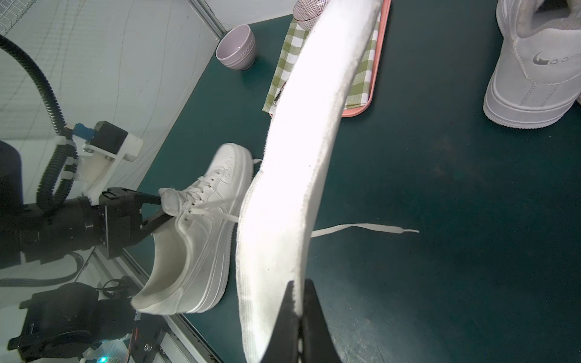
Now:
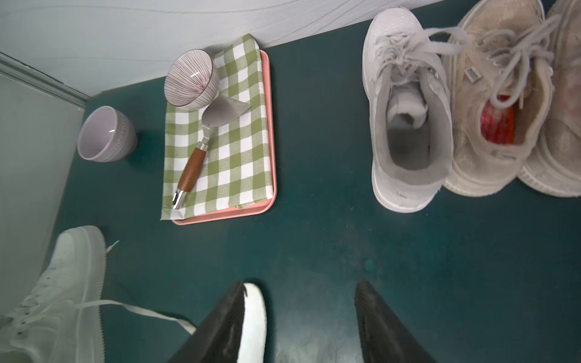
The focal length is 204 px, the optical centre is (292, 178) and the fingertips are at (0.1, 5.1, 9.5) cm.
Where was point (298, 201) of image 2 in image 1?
[390, 113]
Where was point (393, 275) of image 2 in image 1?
[487, 188]
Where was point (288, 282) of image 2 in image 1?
[362, 176]
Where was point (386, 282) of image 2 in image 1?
[475, 192]
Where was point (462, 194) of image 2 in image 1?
out of view
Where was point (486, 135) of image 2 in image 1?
out of view
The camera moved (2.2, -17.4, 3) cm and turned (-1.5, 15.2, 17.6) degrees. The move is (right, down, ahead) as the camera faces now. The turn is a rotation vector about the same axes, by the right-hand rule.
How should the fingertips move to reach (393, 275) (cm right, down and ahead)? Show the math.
In image 1: (487, 188)
Lens distortion: small
Corrected for the turn = (487, 188) rotated by (1.5, -15.2, -17.6) degrees = (398, 140)
Shift in y = 140 − 275 = -135 px
Pixels from centre = 140 − 178 = -38 px
Depth = (focal length × move down − pixels from centre × move ahead) ÷ shift = (204 × (-17.4) − (-38) × 3) ÷ (-135) = (-3549.6 − (-114)) ÷ (-135) = -3435.6 ÷ (-135) = 25.4 cm
Right of the camera ≈ 12.6 cm
Down from the camera ≈ 11.3 cm
Offset = (right, down, depth) − fingertips = (12.6, 11.3, 25.4) − (0.1, 5.1, 9.5) = (12.5, 6.2, 15.9) cm
Between the fingers? no
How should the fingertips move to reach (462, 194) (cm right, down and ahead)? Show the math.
In image 1: out of view, so can't triangulate
Estimated depth ≈ 25.1 cm
Right of the camera ≈ 20.9 cm
Down from the camera ≈ 1.8 cm
Offset = (right, down, depth) − fingertips = (20.9, 1.8, 25.1) − (0.1, 5.1, 9.5) = (20.8, -3.3, 15.6) cm
Between the fingers? no
